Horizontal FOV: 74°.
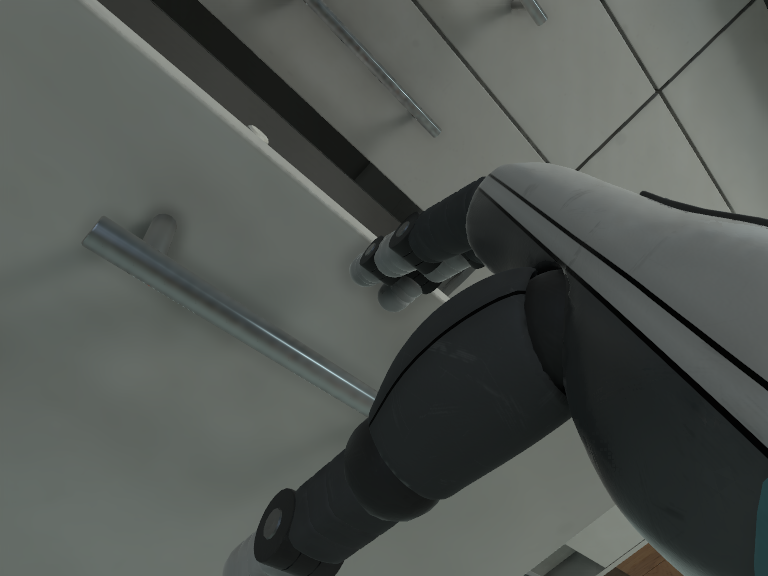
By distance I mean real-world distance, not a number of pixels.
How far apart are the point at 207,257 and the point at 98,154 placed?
0.056m

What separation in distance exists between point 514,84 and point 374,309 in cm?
42.0

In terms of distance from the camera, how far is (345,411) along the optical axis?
27.7 centimetres

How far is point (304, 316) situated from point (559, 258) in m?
0.172

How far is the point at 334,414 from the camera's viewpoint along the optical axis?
0.277m

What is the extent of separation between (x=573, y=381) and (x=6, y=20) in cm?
20.4

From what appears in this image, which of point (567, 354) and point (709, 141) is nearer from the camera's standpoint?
point (567, 354)

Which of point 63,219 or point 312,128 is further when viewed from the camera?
point 312,128

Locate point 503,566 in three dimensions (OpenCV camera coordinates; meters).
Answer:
(0.089, 0.208, 0.382)

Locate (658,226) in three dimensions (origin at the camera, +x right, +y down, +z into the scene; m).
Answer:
(0.040, -0.009, 0.074)

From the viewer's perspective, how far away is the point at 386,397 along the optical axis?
0.098 m

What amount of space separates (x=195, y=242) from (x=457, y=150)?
1.409 ft

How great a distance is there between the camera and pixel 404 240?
0.169 metres

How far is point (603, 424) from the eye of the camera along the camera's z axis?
0.069m

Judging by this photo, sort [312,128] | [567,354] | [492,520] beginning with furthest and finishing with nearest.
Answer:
[312,128] > [492,520] > [567,354]

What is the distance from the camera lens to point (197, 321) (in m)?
0.233

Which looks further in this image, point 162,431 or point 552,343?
point 162,431

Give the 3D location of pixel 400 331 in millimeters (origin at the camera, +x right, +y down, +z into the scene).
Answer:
(8, 22, 260)

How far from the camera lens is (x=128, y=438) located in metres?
0.256

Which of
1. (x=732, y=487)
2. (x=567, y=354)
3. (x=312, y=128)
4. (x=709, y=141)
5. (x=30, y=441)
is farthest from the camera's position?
(x=312, y=128)

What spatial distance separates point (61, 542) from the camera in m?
0.279

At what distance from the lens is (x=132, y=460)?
0.263 m

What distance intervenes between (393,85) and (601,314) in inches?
18.57
